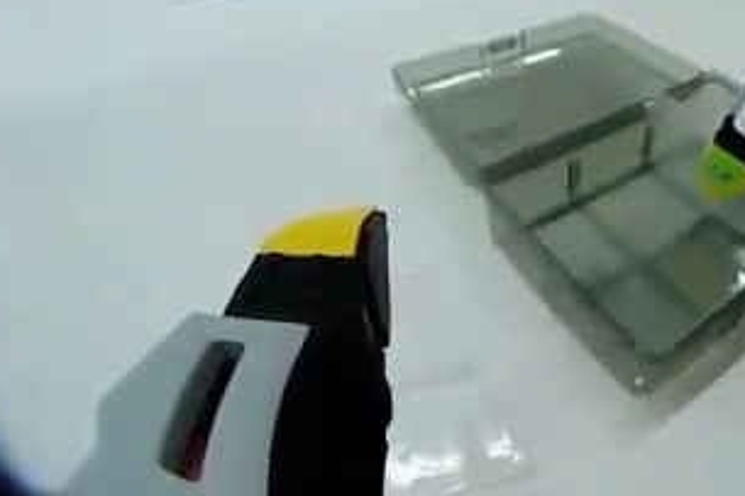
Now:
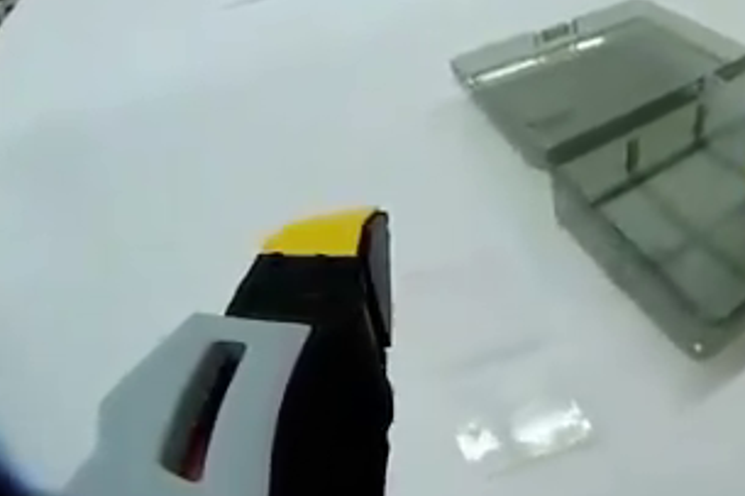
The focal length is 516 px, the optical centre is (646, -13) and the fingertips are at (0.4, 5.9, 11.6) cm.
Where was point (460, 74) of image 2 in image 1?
[401, 83]
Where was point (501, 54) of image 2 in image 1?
[446, 65]
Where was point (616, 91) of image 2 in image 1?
[562, 108]
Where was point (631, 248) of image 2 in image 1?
[566, 275]
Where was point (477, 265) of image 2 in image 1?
[413, 283]
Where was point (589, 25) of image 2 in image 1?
[538, 39]
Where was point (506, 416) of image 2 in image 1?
[437, 444]
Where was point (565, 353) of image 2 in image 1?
[500, 381]
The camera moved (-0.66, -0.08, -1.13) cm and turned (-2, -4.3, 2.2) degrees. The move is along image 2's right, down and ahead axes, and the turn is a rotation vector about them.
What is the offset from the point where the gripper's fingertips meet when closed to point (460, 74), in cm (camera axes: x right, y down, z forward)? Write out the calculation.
Match in image 1: (401, 83)
Lens distortion: too large to triangulate
Depth ~ 30.2 cm
Right of the camera ~ -11.6 cm
Down from the camera ~ 5.4 cm
Offset = (right, down, depth) - fingertips = (-11.6, 5.4, 30.2) - (0.4, 5.9, 11.6) = (-12.0, -0.5, 18.6) cm
Is that point where the fingertips would close? no
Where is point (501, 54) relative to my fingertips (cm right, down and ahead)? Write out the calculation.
Match in image 1: (446, 65)
Lens distortion: small
With the camera's turn undone = (446, 65) rotated by (2, 4.3, -2.2) degrees = (493, 52)
Disparity in x = 493 - 501 = -8 px, too small to triangulate
Depth ~ 32.8 cm
Right of the camera ~ -9.5 cm
Down from the camera ~ 4.4 cm
Offset = (right, down, depth) - fingertips = (-9.5, 4.4, 32.8) - (0.4, 5.9, 11.6) = (-9.9, -1.5, 21.2) cm
Is that point where the fingertips would close? no
